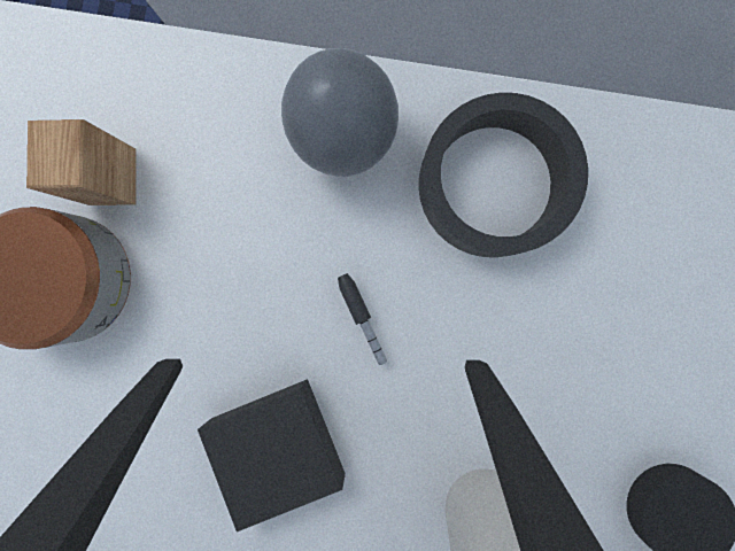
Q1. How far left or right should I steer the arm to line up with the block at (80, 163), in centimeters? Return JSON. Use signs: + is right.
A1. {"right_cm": -14.4}

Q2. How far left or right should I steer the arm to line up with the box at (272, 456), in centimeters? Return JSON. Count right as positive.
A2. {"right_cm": -4.3}

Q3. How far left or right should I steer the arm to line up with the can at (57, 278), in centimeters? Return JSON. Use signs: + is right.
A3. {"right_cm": -16.4}

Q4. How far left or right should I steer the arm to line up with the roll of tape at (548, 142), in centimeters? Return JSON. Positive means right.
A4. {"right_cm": 12.8}

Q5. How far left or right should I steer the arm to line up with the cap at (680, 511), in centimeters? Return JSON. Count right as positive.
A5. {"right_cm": 20.0}

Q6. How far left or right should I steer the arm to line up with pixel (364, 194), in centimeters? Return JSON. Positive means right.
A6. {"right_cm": 1.4}

